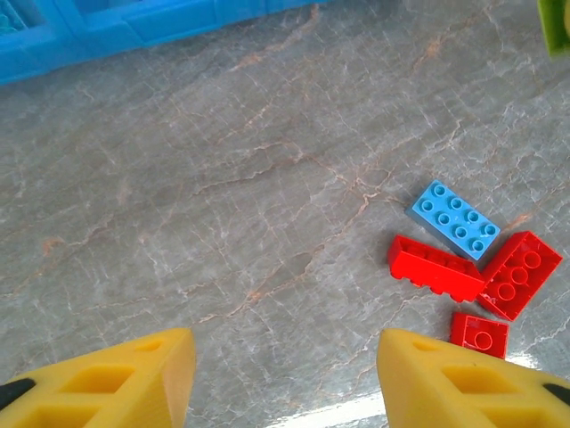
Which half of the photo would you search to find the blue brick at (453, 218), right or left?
right

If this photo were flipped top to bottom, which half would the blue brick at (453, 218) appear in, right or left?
right

